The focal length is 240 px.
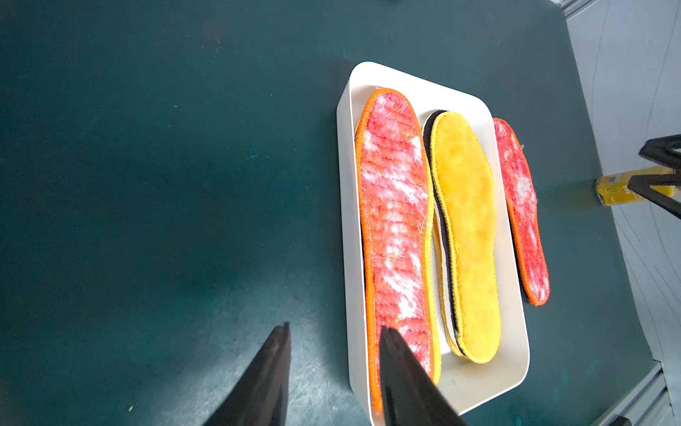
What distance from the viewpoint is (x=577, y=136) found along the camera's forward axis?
1.446 feet

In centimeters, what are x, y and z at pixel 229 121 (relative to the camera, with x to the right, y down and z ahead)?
(-8.2, -6.1, 18.0)

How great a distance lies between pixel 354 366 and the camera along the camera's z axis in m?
0.178

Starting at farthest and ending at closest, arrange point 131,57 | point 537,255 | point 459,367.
1. point 537,255
2. point 459,367
3. point 131,57

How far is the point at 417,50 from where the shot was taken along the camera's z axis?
0.936ft

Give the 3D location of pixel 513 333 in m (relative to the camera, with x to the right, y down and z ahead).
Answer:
(0.182, 0.122, 0.245)

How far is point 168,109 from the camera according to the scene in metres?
0.164

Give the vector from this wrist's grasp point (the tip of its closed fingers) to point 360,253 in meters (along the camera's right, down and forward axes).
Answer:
(0.016, -0.020, 0.076)

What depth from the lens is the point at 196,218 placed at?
0.161 metres

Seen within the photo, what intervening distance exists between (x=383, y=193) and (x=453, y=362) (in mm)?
175

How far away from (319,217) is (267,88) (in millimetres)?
108

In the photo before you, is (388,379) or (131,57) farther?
(131,57)

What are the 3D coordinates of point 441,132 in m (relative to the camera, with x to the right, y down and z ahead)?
(0.103, -0.069, 0.237)

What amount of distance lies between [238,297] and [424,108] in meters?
0.236

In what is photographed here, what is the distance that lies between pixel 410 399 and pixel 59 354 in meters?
0.180

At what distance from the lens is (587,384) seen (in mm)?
329

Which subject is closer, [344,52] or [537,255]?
[344,52]

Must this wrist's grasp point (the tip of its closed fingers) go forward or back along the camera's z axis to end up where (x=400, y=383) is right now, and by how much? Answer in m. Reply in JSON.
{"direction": "back", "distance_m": 0.027}

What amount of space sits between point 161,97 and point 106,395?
0.560 ft

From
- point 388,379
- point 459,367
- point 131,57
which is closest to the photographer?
point 388,379

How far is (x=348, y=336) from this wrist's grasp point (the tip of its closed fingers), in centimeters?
10.4

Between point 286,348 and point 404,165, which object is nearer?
point 286,348

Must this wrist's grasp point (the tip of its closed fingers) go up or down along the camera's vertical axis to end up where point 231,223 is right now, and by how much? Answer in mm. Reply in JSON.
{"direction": "up", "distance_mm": 40}

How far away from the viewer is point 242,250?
6.71 inches

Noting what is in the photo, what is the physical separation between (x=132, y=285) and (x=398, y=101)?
9.04 inches

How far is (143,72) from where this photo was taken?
0.161 meters

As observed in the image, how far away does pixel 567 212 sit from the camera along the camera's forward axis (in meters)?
0.379
